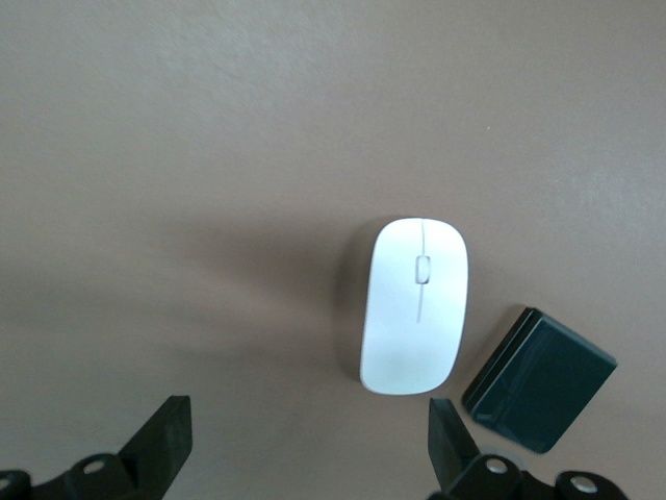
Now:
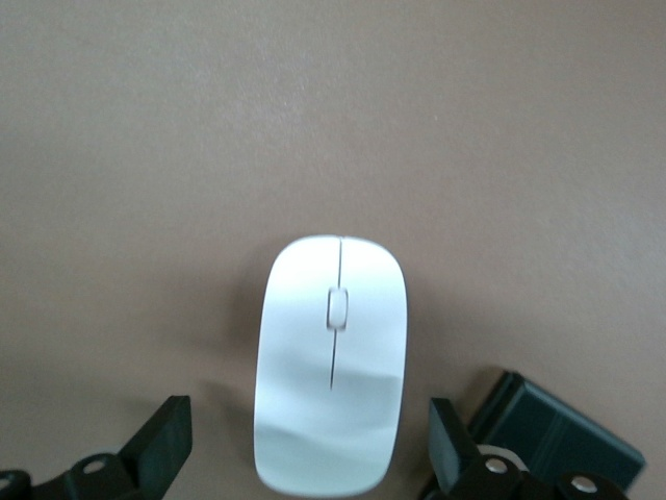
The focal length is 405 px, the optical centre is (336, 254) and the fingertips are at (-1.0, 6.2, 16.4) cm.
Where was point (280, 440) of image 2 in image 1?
[381, 360]
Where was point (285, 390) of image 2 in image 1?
[386, 325]
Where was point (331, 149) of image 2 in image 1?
[412, 153]
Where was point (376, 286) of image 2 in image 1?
[447, 253]
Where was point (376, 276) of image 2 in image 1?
[447, 246]
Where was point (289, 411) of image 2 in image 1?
[388, 340]
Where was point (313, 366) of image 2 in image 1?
[405, 309]
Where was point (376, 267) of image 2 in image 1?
[447, 240]
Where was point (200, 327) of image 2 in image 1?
[320, 281]
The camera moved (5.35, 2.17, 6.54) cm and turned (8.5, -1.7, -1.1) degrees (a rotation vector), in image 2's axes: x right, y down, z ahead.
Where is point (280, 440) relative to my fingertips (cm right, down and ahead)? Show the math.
In image 1: (381, 360)
Lens distortion: small
Without the rotation = (381, 360) rotated by (-8.5, 1.7, 1.1) degrees = (393, 429)
Disparity in x = 393 - 280 = 113 px
Pixels from centre = 393 - 336 = 57 px
Depth = (focal length * move right - pixels from centre * move ahead) / disparity = (405 * 5.35 - 57 * 6.54) / 113 = (2166.75 - 372.78) / 113 = 1793.97 / 113 = 15.9 cm
Right of the camera = (x - centre x) * depth / focal length = (280 - 336) * 15.9 / 405 = -2.2 cm
Down from the camera = (y - centre y) * depth / focal length = (440 - 254) * 15.9 / 405 = 7.3 cm
Offset = (right, down, depth) - fingertips = (-2.2, 7.3, 15.9) - (-1.0, 6.2, 16.4) = (-1.2, 1.1, -0.5) cm
Between the fingers? maybe
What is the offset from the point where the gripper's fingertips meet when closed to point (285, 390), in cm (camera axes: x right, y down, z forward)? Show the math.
In image 1: (386, 325)
Lens distortion: small
Without the rotation = (386, 325) rotated by (-8.5, 1.7, 1.1) degrees = (398, 391)
Disparity in x = 398 - 285 = 113 px
Pixels from centre = 398 - 336 = 62 px
Depth = (focal length * move right - pixels from centre * move ahead) / disparity = (405 * 5.35 - 62 * 6.54) / 113 = (2166.75 - 405.48) / 113 = 1761.27 / 113 = 15.6 cm
Right of the camera = (x - centre x) * depth / focal length = (285 - 336) * 15.6 / 405 = -2.0 cm
Down from the camera = (y - centre y) * depth / focal length = (390 - 254) * 15.6 / 405 = 5.2 cm
Offset = (right, down, depth) - fingertips = (-2.0, 5.2, 15.6) - (-1.0, 6.2, 16.4) = (-1.0, -1.0, -0.8) cm
Between the fingers? maybe
